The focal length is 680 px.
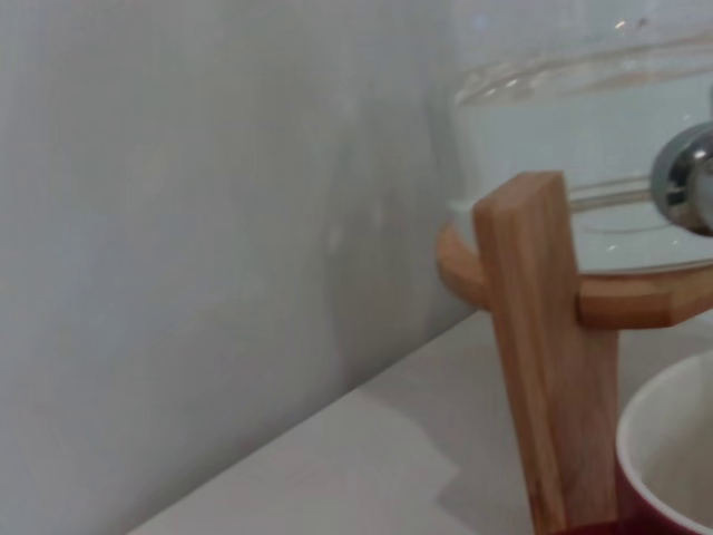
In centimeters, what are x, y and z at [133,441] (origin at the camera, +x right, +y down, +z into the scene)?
(-11.3, 9.0, 35.8)

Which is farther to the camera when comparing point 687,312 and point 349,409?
point 349,409

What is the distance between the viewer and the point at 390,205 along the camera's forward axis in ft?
1.492

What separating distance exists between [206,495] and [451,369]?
0.165m

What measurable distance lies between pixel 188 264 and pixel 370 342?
0.153 m

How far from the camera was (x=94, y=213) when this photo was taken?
0.319 metres

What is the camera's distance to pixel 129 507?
1.193 feet

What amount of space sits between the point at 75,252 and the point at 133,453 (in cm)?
11.3

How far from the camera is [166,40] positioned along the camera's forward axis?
0.329 meters

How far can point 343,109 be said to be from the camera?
414mm

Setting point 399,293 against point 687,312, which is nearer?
point 687,312

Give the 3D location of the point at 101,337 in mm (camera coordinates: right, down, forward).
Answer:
(-121, 33, 334)

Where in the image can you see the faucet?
[689, 178]

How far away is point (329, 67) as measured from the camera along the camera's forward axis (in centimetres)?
40.1

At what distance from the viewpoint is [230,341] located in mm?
388

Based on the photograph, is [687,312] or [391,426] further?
[391,426]

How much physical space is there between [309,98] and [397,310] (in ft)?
0.529

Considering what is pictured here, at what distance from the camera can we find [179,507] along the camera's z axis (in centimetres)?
35.8
